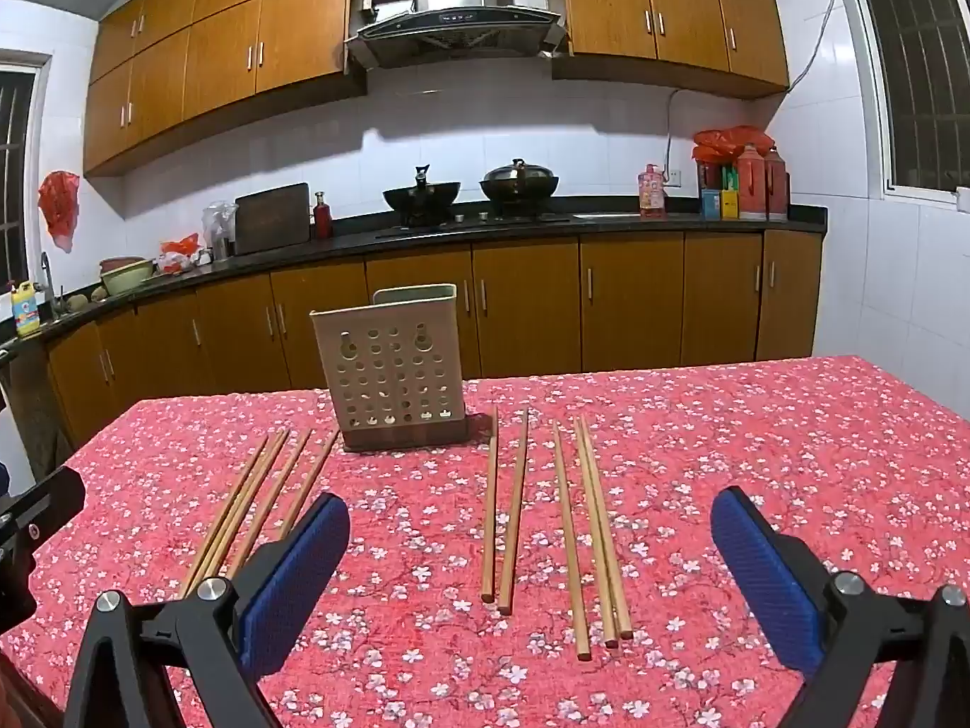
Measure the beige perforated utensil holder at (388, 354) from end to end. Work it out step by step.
Actual size ≈ 15.4 cm
Edge pixels: (382, 290), (396, 448)
Size in the image = √((396 - 382)² + (448 - 290)²) = 159 px
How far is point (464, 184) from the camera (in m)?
1.864
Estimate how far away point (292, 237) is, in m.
1.769
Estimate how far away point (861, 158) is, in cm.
123.9
